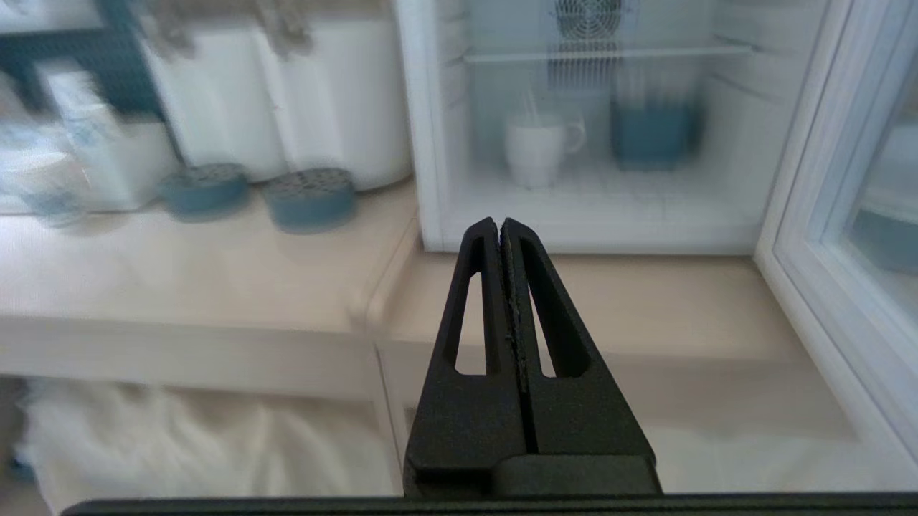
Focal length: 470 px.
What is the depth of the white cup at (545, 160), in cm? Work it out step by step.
True size ≈ 8.8 cm
Opposite edges: (545, 113), (545, 187)
Size in pixels = 187 - 113 = 74 px
Distance from the camera = focal length * true size / size in pixels = 470 * 8.8 / 74 = 55.9 cm
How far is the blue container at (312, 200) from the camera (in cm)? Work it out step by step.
True size ≈ 11.1 cm
Opposite edges: (270, 210), (353, 191)
Size in pixels = sqrt((353 - 270)^2 + (210 - 191)^2) = 85 px
Distance from the camera = focal length * true size / size in pixels = 470 * 11.1 / 85 = 61.4 cm
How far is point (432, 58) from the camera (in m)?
0.425
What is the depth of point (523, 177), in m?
0.557
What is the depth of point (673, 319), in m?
0.426
